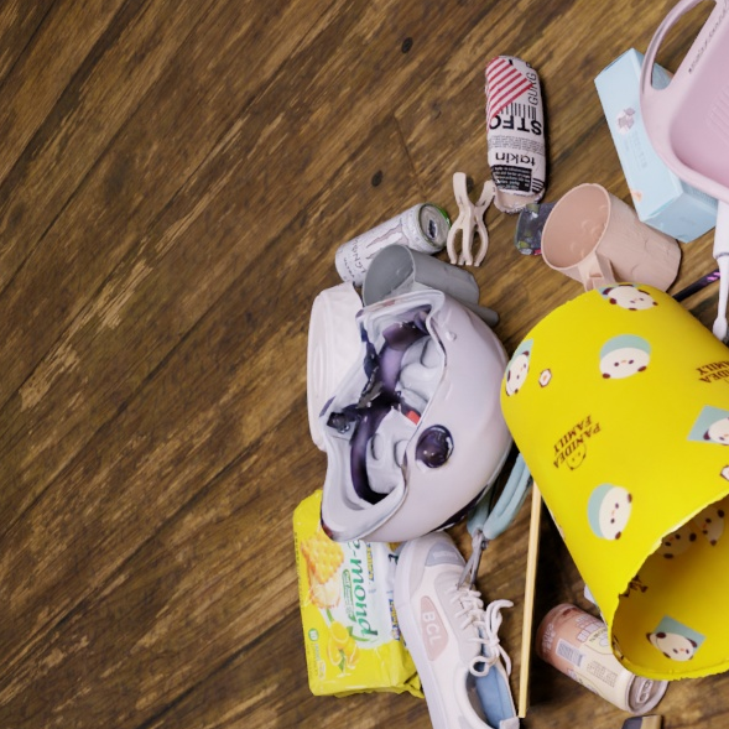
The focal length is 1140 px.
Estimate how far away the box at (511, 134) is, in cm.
121.4
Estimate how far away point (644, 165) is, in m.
1.026
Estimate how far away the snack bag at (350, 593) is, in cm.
124.1
